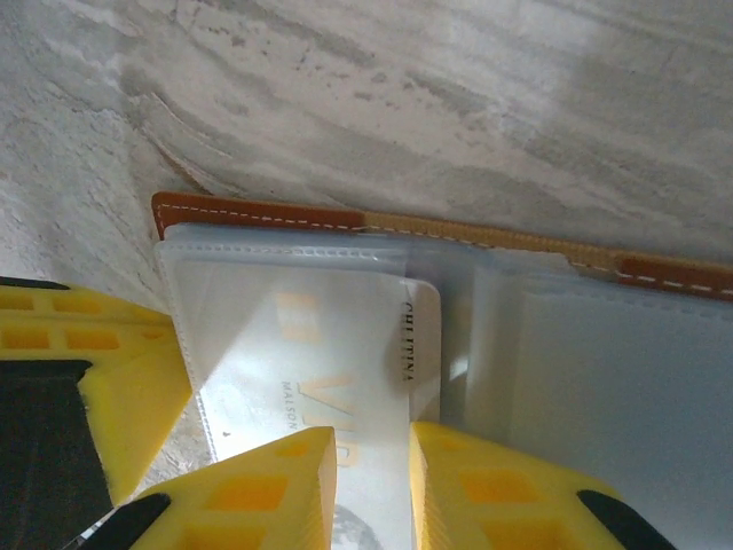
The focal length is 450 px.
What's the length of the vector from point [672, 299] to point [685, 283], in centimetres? about 0.5 centimetres
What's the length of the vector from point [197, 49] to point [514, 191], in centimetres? about 6.8 centimetres
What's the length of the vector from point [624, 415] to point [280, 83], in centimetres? about 8.8 centimetres
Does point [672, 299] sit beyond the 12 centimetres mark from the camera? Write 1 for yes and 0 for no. 0
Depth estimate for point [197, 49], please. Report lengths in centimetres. about 8.8 centimetres
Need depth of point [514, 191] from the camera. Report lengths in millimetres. about 71 millimetres
